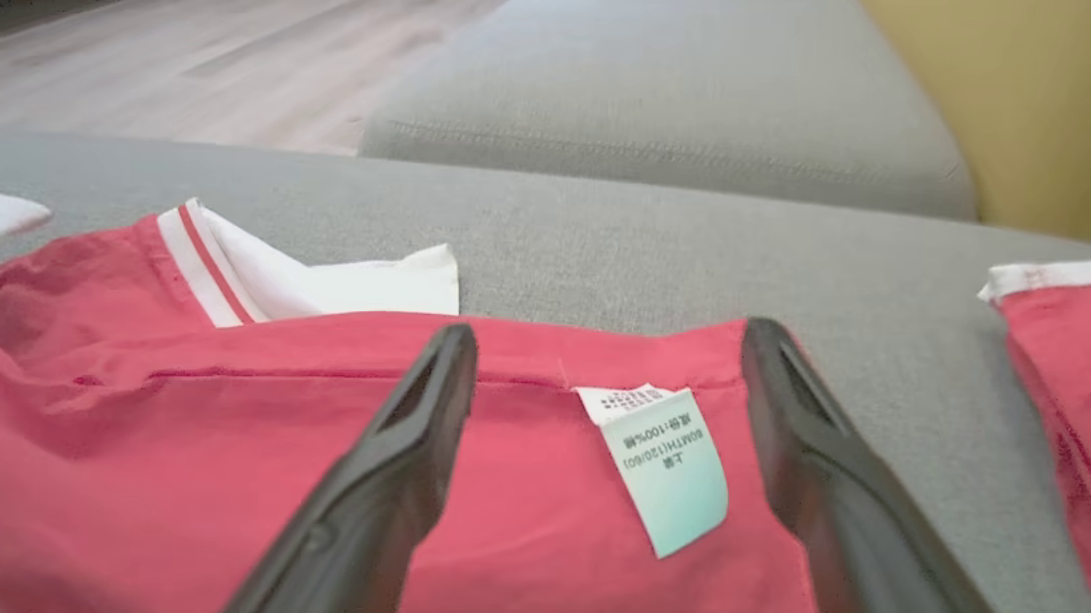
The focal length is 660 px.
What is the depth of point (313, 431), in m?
0.187
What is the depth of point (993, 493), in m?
0.206
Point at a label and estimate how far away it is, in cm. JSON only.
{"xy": [664, 470], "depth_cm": 15.7}
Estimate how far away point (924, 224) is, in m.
0.380
